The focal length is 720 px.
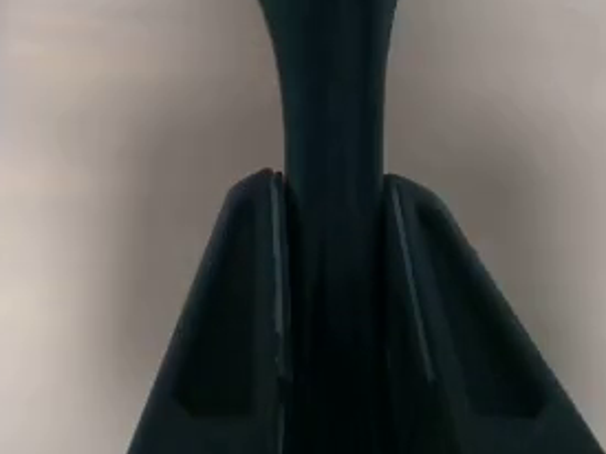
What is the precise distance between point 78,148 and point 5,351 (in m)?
0.066

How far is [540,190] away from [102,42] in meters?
0.148

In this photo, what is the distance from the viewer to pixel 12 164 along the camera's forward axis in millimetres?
224

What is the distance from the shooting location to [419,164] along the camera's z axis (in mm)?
219

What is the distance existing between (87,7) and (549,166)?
0.160 metres

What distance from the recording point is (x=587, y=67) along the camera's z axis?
227 mm

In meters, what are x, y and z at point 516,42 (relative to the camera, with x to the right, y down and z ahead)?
(0.068, -0.059, 0.231)

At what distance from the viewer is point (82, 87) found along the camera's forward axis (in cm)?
23.2

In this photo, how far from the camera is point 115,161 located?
0.223m

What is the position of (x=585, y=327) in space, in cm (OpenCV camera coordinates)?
(7.8, 2.8, 20.2)

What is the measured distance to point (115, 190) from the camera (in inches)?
8.67

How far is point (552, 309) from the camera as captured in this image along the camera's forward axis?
204 mm

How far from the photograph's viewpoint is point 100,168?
0.731 feet

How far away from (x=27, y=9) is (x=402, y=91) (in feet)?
0.425

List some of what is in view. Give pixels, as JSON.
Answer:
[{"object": "black handle", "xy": [309, 87]}]
